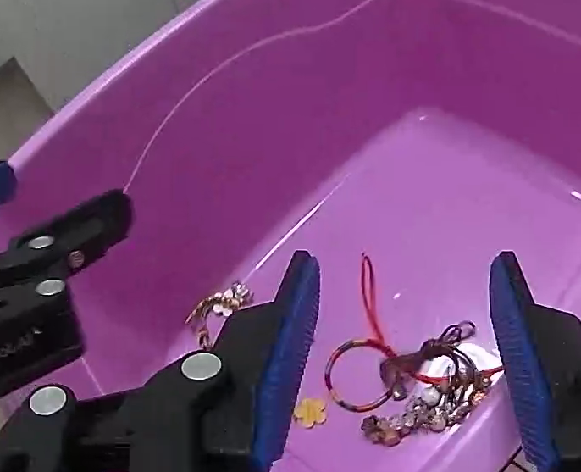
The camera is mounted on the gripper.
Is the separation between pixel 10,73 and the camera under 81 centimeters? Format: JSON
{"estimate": false}
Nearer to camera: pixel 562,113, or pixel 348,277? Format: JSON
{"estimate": "pixel 562,113"}
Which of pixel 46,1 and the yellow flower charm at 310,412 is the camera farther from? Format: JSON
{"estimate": "pixel 46,1"}
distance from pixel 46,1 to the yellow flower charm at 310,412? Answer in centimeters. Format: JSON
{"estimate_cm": 144.4}
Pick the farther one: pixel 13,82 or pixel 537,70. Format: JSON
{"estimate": "pixel 13,82"}
